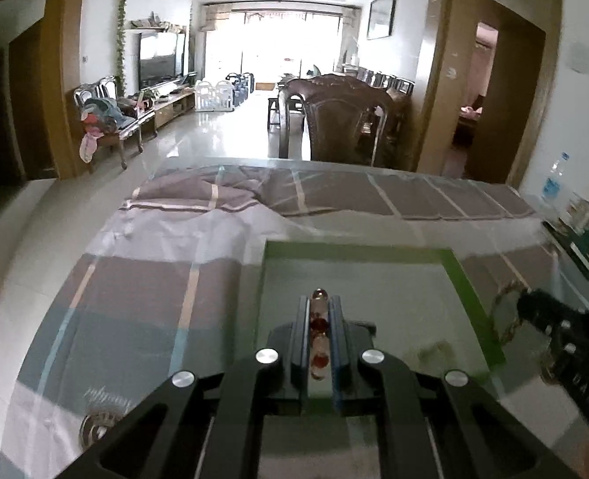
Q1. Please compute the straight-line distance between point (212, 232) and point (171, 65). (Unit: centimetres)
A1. roughly 502cm

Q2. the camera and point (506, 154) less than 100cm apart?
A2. no

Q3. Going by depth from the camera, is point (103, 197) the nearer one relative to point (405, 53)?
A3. yes

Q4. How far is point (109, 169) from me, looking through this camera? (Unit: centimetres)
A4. Close to 244cm.

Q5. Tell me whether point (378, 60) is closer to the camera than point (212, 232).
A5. no

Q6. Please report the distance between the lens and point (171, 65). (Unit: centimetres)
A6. The depth is 379cm.

